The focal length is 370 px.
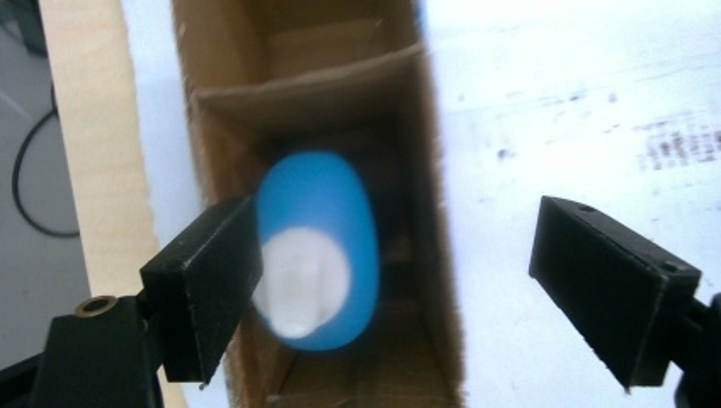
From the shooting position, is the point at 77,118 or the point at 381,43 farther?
the point at 77,118

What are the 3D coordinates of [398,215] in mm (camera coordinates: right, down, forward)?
(32, 9, 309)

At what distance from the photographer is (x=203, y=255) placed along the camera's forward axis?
70 millimetres

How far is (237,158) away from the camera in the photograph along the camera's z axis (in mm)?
188

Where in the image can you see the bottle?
(329, 223)

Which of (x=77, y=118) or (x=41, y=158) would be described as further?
(x=41, y=158)

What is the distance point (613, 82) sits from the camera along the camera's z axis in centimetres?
30.4

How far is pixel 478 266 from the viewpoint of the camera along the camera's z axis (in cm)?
31.0

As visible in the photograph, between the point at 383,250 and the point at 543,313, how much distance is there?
5.70 inches

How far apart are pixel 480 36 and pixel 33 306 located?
134.5 centimetres

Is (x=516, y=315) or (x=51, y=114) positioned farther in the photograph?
(x=51, y=114)

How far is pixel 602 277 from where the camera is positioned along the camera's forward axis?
76 mm

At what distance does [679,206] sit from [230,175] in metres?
0.35

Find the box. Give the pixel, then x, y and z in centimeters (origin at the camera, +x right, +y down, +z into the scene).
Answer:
[211, 143], at (-6.4, -2.6, 15.9)

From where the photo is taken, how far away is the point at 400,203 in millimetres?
308

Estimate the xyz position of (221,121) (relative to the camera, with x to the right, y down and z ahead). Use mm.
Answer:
(-64, -38, 170)

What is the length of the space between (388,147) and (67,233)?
44.73 inches

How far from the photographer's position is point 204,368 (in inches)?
2.80

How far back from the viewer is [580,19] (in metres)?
0.30
